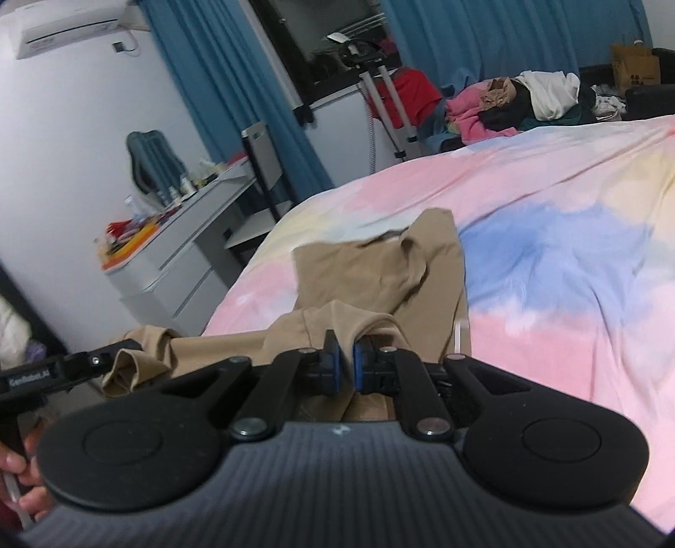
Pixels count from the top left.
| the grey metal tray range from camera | not in view |
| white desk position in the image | 177,236 |
